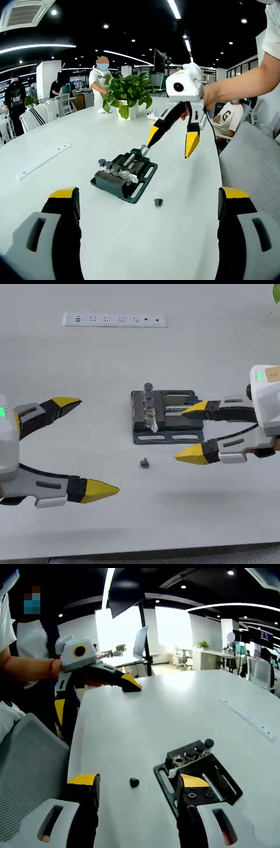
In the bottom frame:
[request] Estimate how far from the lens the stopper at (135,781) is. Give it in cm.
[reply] 19.8 centimetres
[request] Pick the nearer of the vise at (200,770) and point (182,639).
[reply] The vise at (200,770)
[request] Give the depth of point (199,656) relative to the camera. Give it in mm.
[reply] 3349 millimetres
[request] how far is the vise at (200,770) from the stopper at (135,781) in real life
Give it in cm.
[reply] 12.0 centimetres
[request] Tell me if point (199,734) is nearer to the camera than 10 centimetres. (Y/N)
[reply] N
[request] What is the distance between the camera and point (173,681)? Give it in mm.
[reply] 679 millimetres
